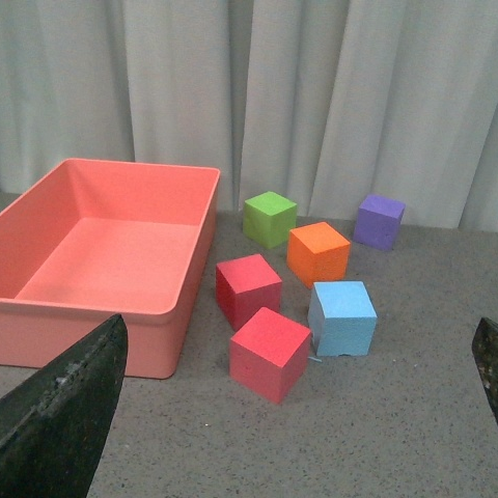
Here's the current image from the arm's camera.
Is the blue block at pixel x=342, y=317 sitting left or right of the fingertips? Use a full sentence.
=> The blue block at pixel x=342, y=317 lies to the gripper's right.
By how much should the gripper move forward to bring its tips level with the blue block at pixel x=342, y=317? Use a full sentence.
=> Projected onto the approach axis, the distance from the fingertips to the blue block at pixel x=342, y=317 comes to 26 centimeters.
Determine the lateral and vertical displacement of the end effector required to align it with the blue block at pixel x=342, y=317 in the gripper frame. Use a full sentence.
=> To center the blue block at pixel x=342, y=317 on the tool axis, the gripper moves 8 centimeters right and 21 centimeters down.
